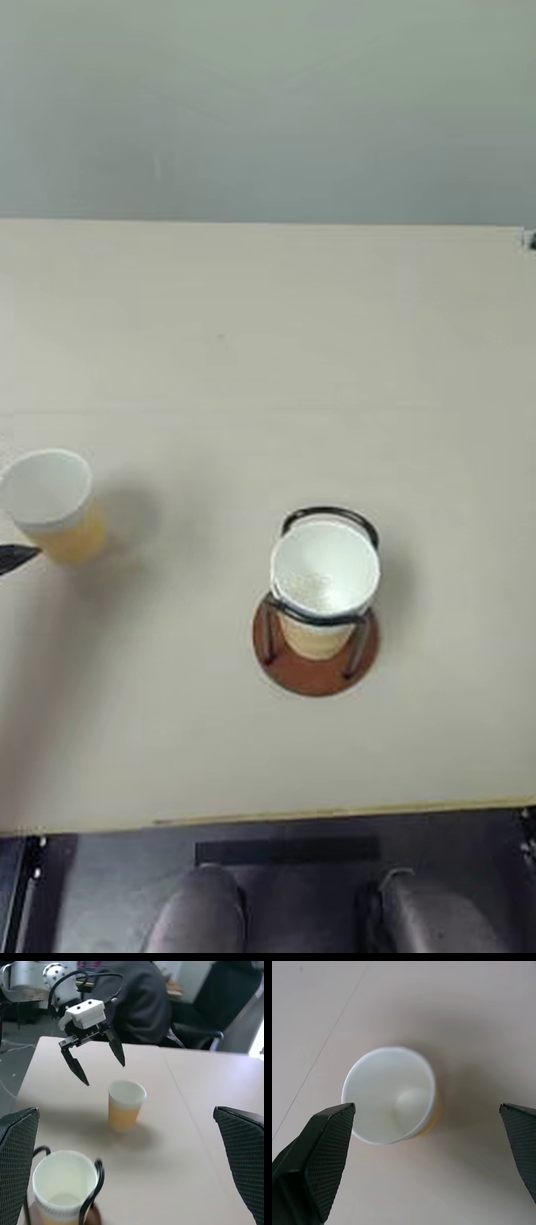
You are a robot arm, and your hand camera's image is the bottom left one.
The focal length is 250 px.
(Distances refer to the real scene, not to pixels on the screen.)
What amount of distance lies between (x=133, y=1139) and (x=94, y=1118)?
90 millimetres

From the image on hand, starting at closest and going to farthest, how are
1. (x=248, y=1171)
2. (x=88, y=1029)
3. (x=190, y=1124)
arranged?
1. (x=248, y=1171)
2. (x=88, y=1029)
3. (x=190, y=1124)

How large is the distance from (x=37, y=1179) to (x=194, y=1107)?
0.414 m

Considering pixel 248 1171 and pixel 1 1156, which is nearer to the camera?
pixel 1 1156

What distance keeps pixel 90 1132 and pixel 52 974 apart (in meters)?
0.289

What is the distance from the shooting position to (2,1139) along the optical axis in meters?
0.068

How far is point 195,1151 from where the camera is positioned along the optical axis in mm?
488

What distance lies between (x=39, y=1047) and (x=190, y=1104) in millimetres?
440

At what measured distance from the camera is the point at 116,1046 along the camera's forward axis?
0.439 meters

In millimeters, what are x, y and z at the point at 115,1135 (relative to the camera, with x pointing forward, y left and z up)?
(482, 32, -81)

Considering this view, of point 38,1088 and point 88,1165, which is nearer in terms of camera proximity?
point 88,1165

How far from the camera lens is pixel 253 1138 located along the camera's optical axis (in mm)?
84

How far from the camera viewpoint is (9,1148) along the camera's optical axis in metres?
0.070

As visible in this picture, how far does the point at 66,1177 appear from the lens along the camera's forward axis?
0.318 metres

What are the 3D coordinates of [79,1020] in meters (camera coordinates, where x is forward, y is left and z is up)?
(0.369, 0.079, 0.109)

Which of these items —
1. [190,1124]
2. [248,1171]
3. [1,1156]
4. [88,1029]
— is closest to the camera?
[1,1156]

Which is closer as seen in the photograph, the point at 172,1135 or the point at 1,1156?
the point at 1,1156

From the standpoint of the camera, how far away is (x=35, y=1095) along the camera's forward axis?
1.735 ft

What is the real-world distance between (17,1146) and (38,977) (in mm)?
406

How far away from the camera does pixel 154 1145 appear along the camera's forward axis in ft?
1.577

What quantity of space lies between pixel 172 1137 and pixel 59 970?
0.369 metres

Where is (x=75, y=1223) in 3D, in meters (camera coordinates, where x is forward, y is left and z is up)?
(0.276, 0.064, -0.148)

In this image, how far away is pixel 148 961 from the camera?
1.081 m
